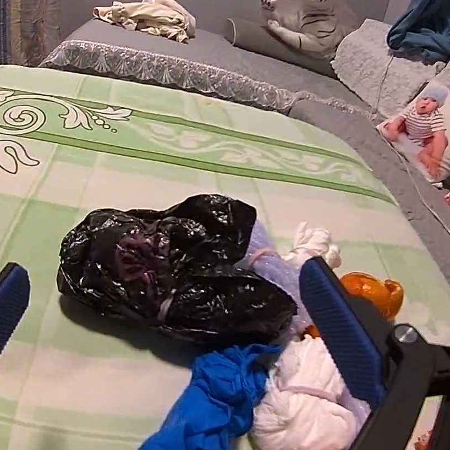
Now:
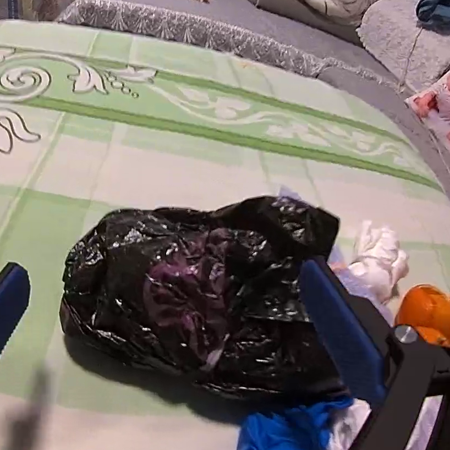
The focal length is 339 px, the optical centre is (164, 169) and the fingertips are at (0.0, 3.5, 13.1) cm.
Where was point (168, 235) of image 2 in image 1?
[132, 221]
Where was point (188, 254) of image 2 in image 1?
[145, 232]
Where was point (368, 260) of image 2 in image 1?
[299, 250]
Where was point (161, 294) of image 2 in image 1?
[126, 257]
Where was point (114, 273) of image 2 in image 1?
[95, 246]
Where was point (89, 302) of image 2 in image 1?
[78, 269]
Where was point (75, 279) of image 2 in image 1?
[68, 253]
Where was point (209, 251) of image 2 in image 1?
[159, 229]
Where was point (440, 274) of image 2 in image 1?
[381, 267]
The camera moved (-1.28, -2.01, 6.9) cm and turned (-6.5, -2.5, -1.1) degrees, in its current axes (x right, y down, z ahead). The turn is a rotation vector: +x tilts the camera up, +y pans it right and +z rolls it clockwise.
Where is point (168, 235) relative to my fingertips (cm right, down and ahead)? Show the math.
Same point in image 1: (132, 221)
Lens distortion: small
Corrected for the turn = (132, 221) rotated by (6.5, 2.5, 1.1) degrees = (147, 182)
Parallax in y = 182 − 235 = -53 px
Pixels from centre = 182 − 169 = 13 px
Depth = (focal length × move down − pixels from centre × move ahead) / parallax = (339 × (-2.01) − 13 × 6.9) / (-53) = (-681.39 − 89.7) / (-53) = -771.09 / (-53) = 14.5 cm
Right of the camera = (x − centre x) × depth / focal length = (168 − 164) × 14.5 / 339 = 0.2 cm
Down from the camera = (y − centre y) × depth / focal length = (235 − 169) × 14.5 / 339 = 2.8 cm
Offset = (right, down, depth) − fingertips = (0.2, 2.8, 14.5) − (0.0, 3.5, 13.1) = (0.2, -0.7, 1.4) cm
Would the fingertips close on that exact spot? no
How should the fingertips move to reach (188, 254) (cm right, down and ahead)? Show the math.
Same point in image 1: (145, 232)
Lens distortion: small
Corrected for the turn = (145, 232) rotated by (6.5, 2.5, 1.1) degrees = (159, 193)
Parallax in y = 193 − 254 = -61 px
Pixels from centre = 193 − 169 = 24 px
Depth = (focal length × move down − pixels from centre × move ahead) / parallax = (339 × (-2.01) − 24 × 6.9) / (-61) = (-681.39 − 165.6) / (-61) = -846.99 / (-61) = 13.9 cm
Right of the camera = (x − centre x) × depth / focal length = (188 − 164) × 13.9 / 339 = 1.0 cm
Down from the camera = (y − centre y) × depth / focal length = (254 − 169) × 13.9 / 339 = 3.5 cm
Offset = (right, down, depth) − fingertips = (1.0, 3.5, 13.9) − (0.0, 3.5, 13.1) = (1.0, 0.0, 0.8) cm
Would the fingertips close on that exact spot? maybe
